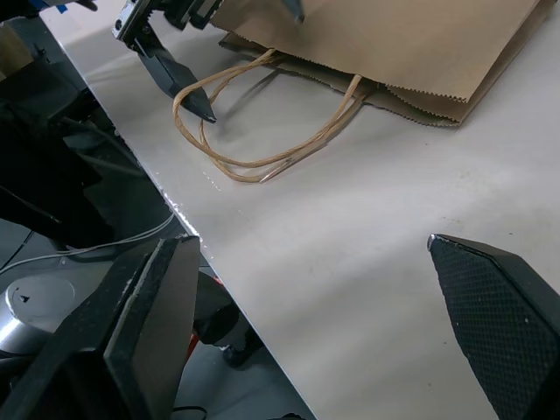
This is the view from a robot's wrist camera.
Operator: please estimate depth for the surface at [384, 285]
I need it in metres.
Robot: ~0.144 metres
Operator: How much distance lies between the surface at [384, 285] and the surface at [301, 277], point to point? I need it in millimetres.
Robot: ~36 millimetres
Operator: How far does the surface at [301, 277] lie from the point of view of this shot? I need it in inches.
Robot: ~6.2 inches
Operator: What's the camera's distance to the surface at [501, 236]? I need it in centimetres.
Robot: ~14.1 centimetres
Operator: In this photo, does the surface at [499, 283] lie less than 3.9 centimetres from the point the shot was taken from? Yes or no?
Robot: no
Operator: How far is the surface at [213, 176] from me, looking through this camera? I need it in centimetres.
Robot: ~20.7 centimetres
